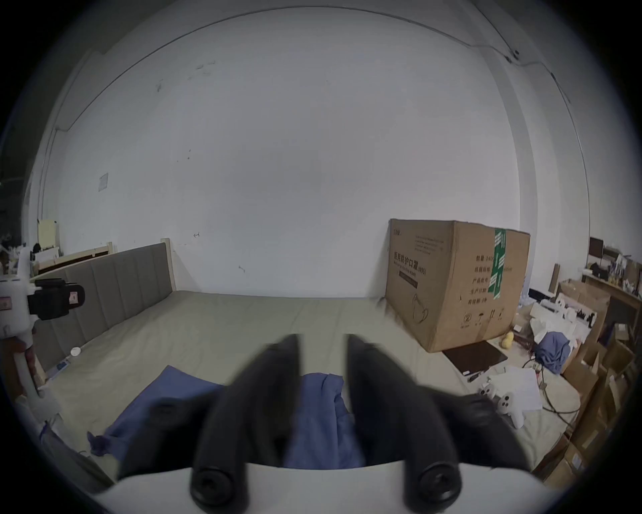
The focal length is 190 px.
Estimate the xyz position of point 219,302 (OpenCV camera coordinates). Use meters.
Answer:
(-0.610, 0.268, 1.022)

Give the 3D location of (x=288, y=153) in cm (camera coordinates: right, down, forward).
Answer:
(-19.5, -61.9, 102.2)

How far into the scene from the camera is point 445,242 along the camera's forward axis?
0.559 meters

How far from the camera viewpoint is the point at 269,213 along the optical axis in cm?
108.9

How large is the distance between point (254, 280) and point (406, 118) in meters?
1.475

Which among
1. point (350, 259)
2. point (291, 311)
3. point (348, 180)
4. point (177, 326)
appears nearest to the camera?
point (177, 326)

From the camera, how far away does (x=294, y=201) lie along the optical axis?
107.9 cm

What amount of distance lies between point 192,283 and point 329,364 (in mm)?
1134

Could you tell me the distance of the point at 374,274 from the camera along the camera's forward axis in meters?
1.170

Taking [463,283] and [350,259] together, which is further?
[350,259]

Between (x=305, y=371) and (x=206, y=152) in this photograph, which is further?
(x=206, y=152)

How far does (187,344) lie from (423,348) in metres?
0.939

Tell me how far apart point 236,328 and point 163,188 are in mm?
1167

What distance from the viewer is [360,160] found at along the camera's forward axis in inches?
40.60

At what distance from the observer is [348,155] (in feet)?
3.366

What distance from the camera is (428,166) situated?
1024mm

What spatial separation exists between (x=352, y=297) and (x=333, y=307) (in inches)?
7.98

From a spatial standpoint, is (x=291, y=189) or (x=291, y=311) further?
(x=291, y=189)

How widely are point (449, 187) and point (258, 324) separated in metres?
1.417

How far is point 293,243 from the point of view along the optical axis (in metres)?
1.125

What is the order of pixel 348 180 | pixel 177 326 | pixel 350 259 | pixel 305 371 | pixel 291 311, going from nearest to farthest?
pixel 305 371
pixel 177 326
pixel 291 311
pixel 348 180
pixel 350 259

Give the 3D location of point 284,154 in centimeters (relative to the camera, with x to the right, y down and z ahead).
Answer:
(-21.5, -61.6, 102.2)

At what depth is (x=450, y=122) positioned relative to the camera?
942mm
